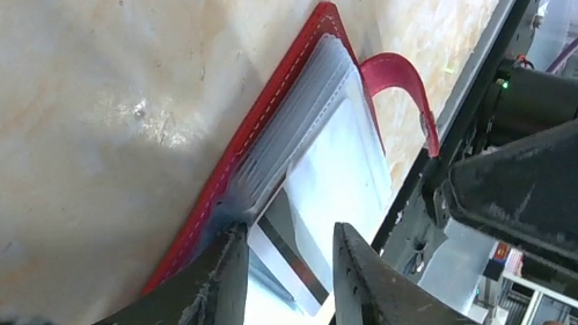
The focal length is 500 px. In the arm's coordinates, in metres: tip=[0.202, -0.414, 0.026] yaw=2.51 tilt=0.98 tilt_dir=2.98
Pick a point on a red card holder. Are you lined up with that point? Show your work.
Red card holder: at (387, 71)
Where the gripper would land if it went straight down: (271, 227)
Gap right in the picture ≈ 0.084 m
Gap up in the picture ≈ 0.027 m
Picture right, in the arm's axes = (cos(yaw), sin(yaw)) = (cos(2.51), sin(2.51)) = (-0.807, 0.590)
Picture up, in the arm's axes = (-sin(yaw), cos(yaw)) = (-0.590, -0.807)
Move = gap right × picture right + gap up × picture up = 0.084 × (-0.807, 0.590) + 0.027 × (-0.590, -0.807) = (-0.084, 0.028) m
Goal = tip + move = (0.202, -0.414) + (-0.084, 0.028) = (0.118, -0.386) m
Distance to move = √((-0.084)² + 0.028²) = 0.089 m
Lined up (within 0.02 m)? 0.089 ≥ 0.02, so no
